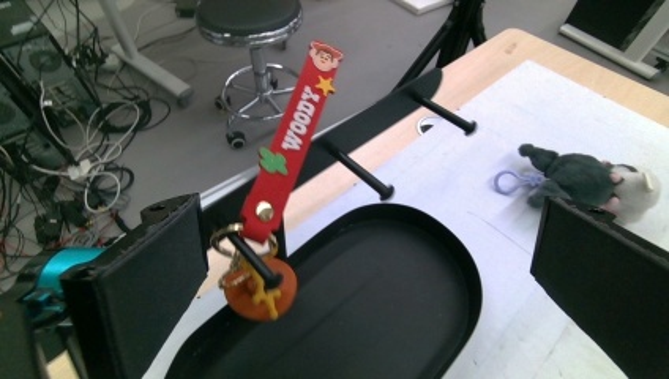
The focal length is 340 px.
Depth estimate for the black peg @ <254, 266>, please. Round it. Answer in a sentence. The black peg @ <254, 266> has a depth from the camera of 14cm.
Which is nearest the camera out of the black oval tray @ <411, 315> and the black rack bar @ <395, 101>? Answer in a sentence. In the comparison between the black oval tray @ <411, 315> and the black rack bar @ <395, 101>, the closer to the camera is the black rack bar.
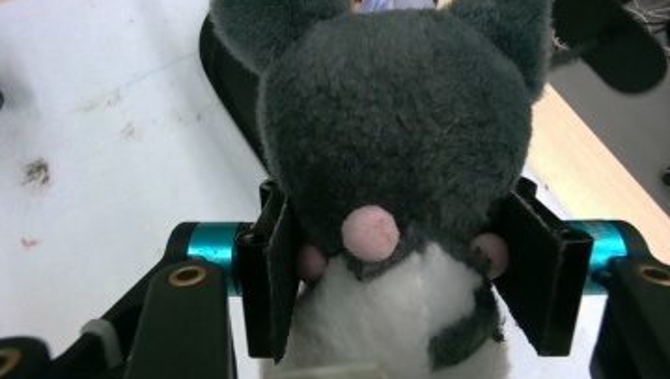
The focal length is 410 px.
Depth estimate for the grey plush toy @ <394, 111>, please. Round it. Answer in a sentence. The grey plush toy @ <394, 111> has a depth from the camera of 7cm.
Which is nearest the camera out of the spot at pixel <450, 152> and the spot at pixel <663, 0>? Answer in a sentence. In the comparison between the spot at pixel <450, 152> and the spot at pixel <663, 0>, the closer to the camera is the spot at pixel <450, 152>.
